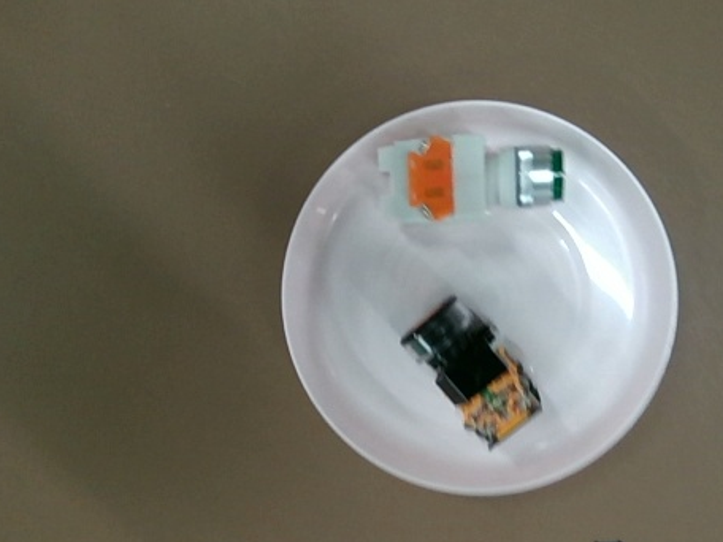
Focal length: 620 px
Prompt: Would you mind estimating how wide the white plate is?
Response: 0.185 m

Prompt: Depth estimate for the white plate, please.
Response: 0.292 m

